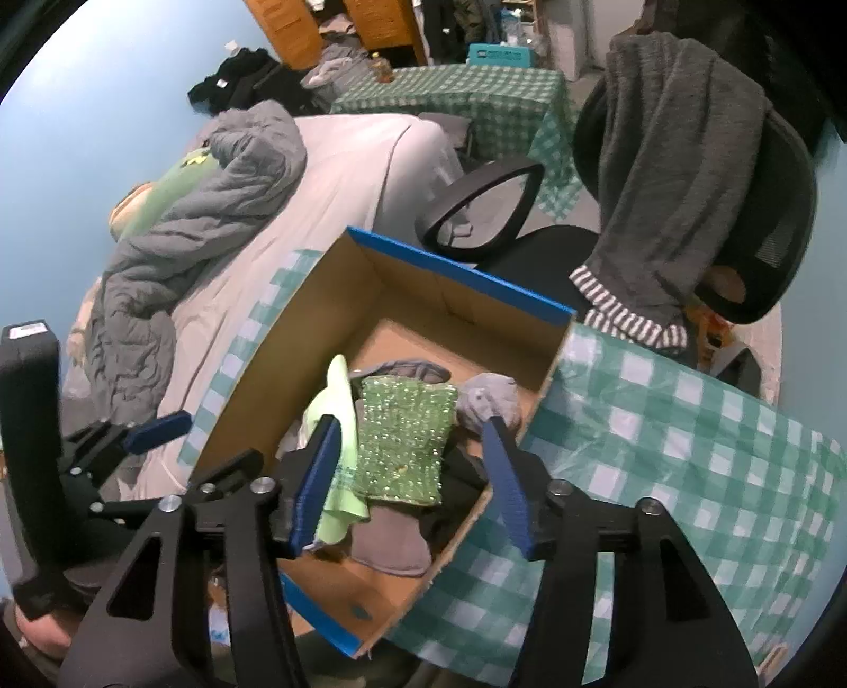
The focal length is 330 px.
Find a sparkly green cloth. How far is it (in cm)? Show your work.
Pixel: (407, 424)
Endpoints: (358, 434), (444, 445)
Size in pixels = sqrt((444 - 358)^2 + (445 - 434)^2) = 87 px
Physical size ≈ 7.1 cm
Distance = focal length * physical size / size in pixels = 330 * 7.1 / 87 = 26.9 cm
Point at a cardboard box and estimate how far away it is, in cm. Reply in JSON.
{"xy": [377, 299], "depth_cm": 38.9}
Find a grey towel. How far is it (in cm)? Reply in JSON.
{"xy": [666, 173], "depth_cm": 33.7}
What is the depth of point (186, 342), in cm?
86.8
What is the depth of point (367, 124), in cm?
101.9
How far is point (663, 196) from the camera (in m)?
0.365
